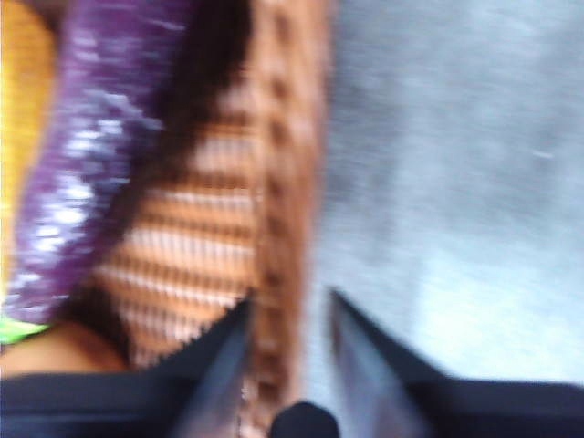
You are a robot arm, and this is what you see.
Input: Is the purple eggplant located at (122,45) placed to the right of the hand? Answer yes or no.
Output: no
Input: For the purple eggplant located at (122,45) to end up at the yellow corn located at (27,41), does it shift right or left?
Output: left
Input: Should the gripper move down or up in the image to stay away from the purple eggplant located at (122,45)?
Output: down
